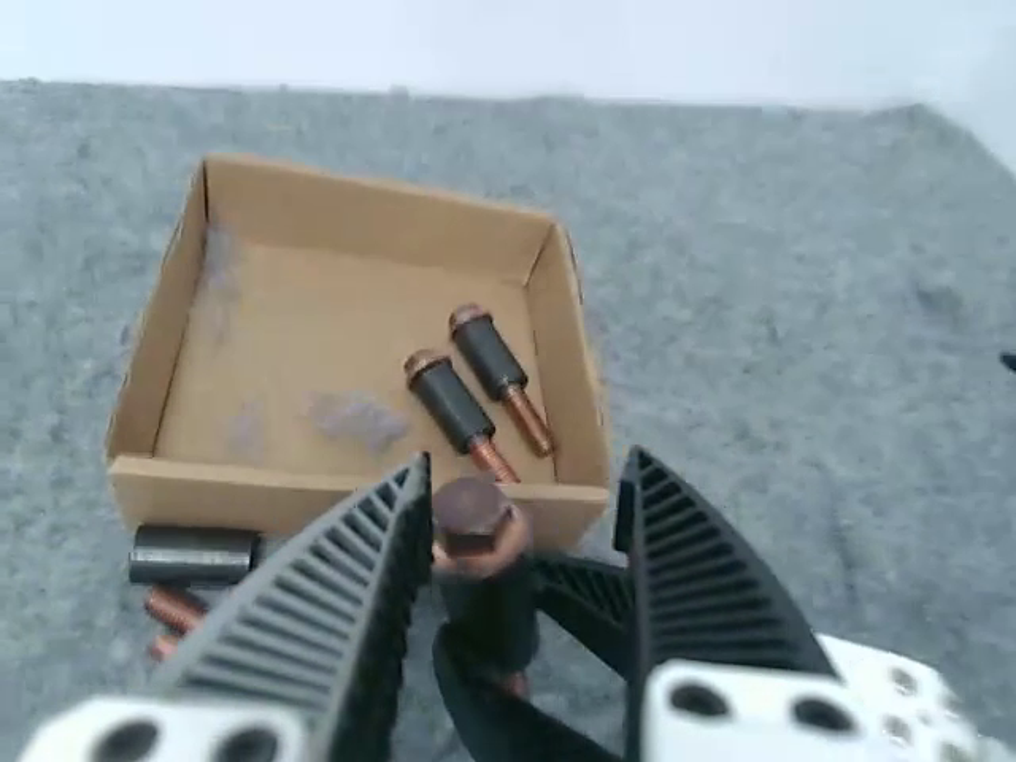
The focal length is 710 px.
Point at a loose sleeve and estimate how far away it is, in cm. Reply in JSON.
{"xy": [189, 556], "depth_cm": 22.3}
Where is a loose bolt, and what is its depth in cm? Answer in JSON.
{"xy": [165, 611], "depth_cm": 21.4}
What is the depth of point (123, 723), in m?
0.071
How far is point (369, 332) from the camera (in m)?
0.319
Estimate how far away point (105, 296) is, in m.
0.283
